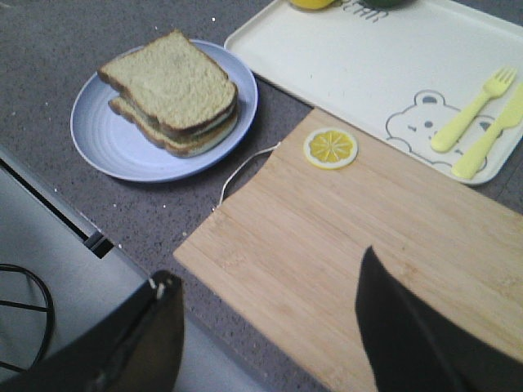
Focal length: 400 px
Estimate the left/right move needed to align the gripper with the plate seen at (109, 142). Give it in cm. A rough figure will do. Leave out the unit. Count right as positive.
-19

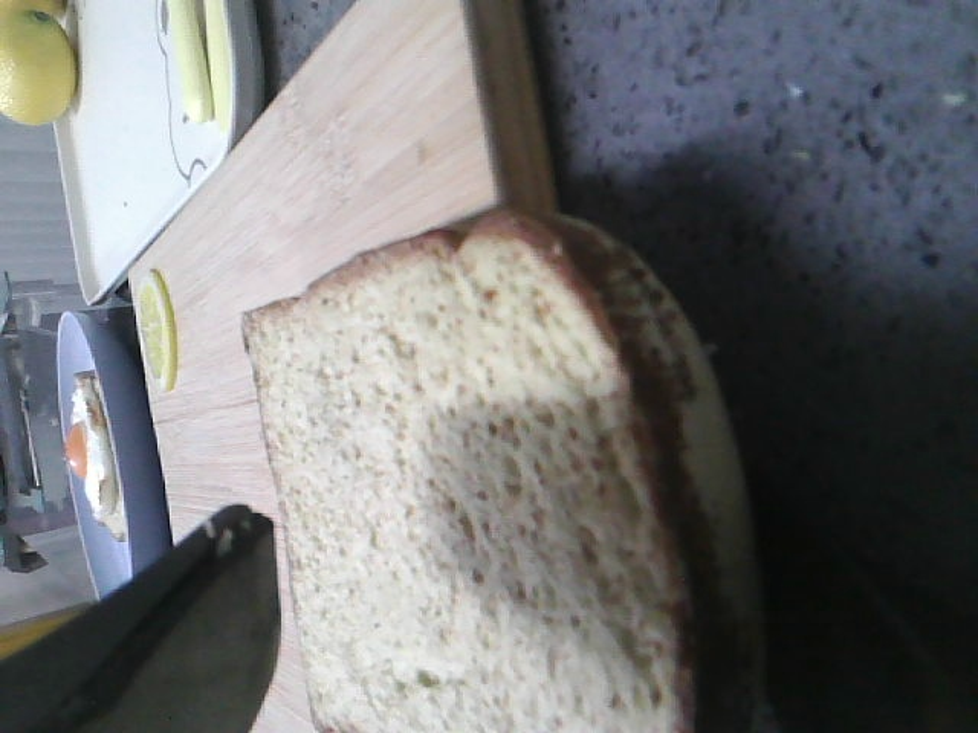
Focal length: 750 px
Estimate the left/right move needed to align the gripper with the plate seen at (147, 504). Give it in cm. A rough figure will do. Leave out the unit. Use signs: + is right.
-20

